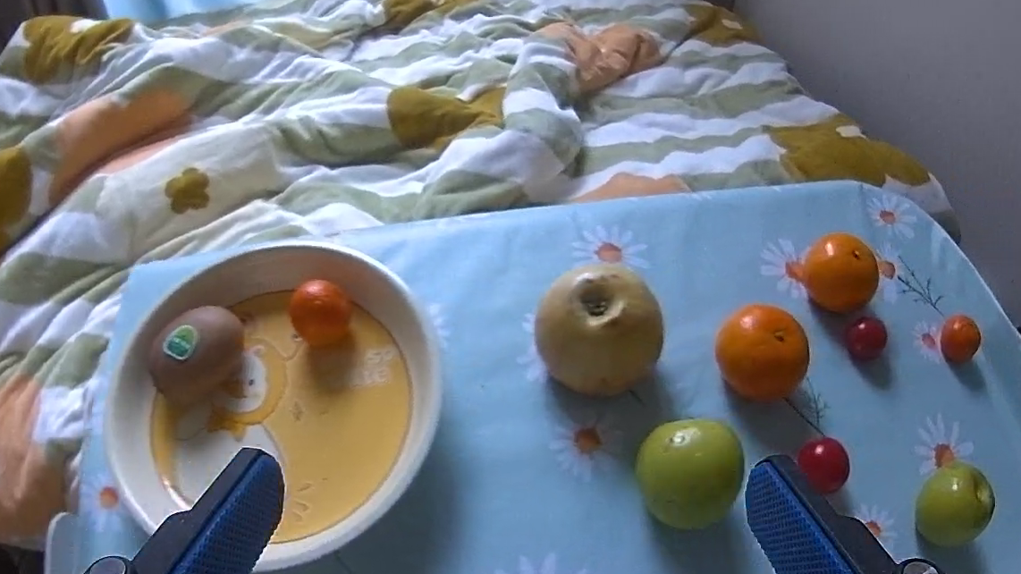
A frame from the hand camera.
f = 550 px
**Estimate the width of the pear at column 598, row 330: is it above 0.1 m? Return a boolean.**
false

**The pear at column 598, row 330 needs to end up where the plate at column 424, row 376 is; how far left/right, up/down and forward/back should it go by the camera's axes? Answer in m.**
0.088 m to the left, 0.025 m down, 0.011 m forward

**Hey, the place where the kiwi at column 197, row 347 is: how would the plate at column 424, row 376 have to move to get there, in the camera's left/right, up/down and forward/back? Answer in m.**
0.127 m to the left, 0.014 m up, 0.016 m back

